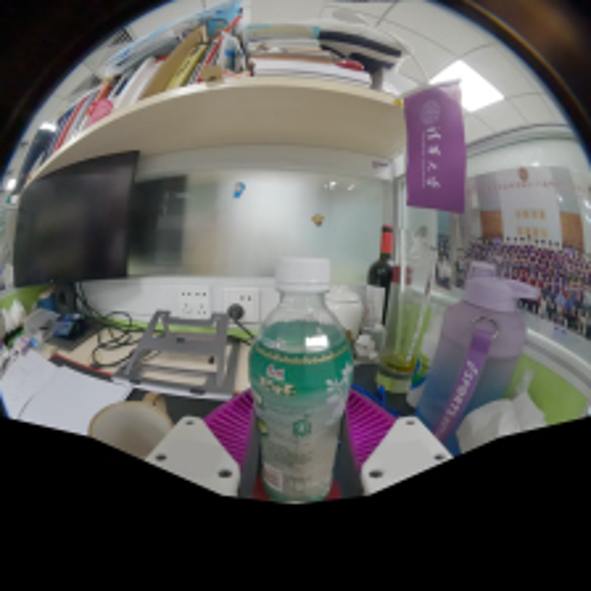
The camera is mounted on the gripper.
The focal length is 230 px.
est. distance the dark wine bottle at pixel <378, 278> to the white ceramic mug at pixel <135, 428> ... 19.3 in
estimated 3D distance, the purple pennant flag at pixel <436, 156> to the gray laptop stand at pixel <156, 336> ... 21.6 in
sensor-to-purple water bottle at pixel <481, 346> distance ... 5.6 in
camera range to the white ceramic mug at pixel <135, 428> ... 5.9 in
